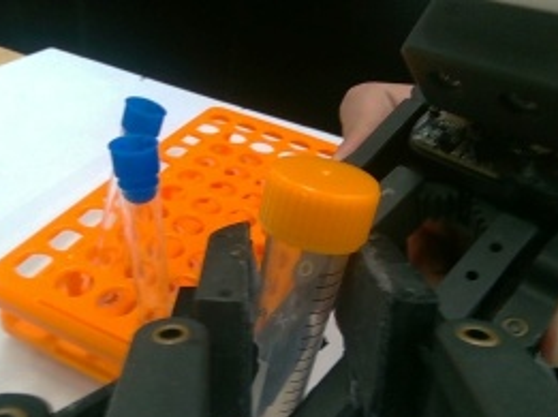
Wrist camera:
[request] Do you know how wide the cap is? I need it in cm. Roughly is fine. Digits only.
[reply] 2
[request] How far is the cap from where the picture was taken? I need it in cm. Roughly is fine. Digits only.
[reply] 8
